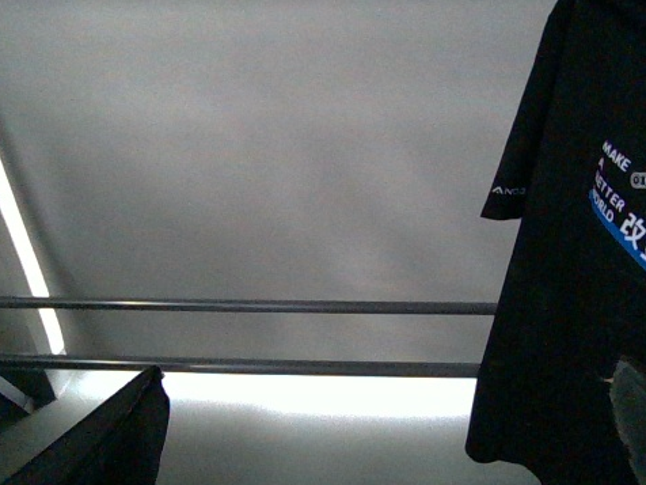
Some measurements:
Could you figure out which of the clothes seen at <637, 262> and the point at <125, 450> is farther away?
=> the clothes seen at <637, 262>
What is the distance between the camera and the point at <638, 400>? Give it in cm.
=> approx. 9 centimetres
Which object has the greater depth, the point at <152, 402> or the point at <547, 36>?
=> the point at <547, 36>
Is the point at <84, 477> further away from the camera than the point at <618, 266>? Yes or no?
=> no
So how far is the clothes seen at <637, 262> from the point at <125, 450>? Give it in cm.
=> approx. 59 centimetres
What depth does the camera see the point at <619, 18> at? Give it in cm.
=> approx. 51 centimetres
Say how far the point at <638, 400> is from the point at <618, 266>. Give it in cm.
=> approx. 56 centimetres
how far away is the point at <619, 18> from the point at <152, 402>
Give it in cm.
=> approx. 57 centimetres
